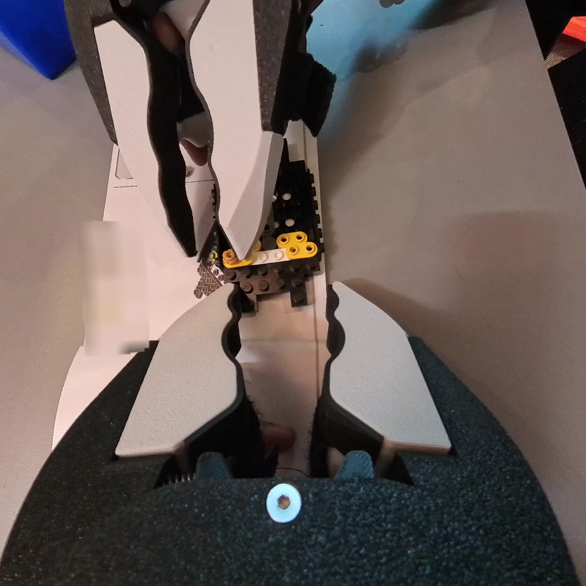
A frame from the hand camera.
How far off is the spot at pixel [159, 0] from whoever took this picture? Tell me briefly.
Looking through the camera, the spot at pixel [159, 0] is about 11.3 centimetres away.
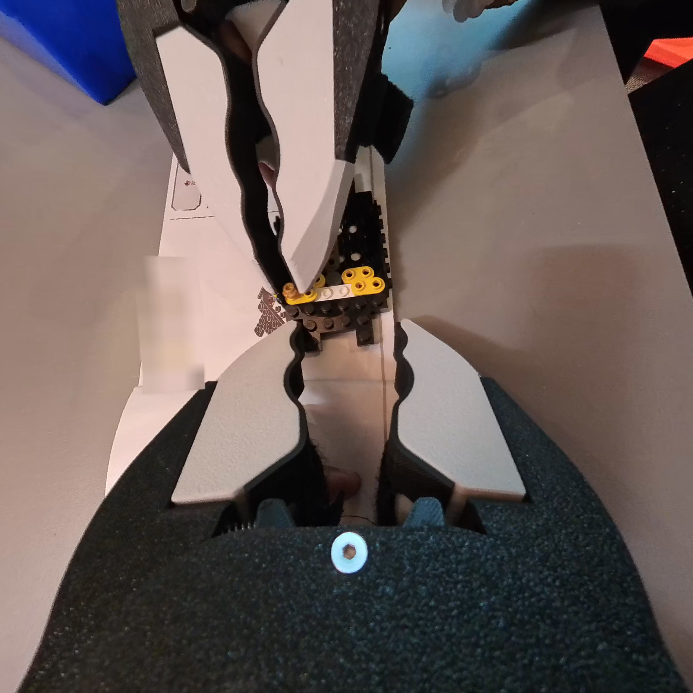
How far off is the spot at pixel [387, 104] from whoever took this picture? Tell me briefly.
Looking through the camera, the spot at pixel [387, 104] is about 11.4 centimetres away.
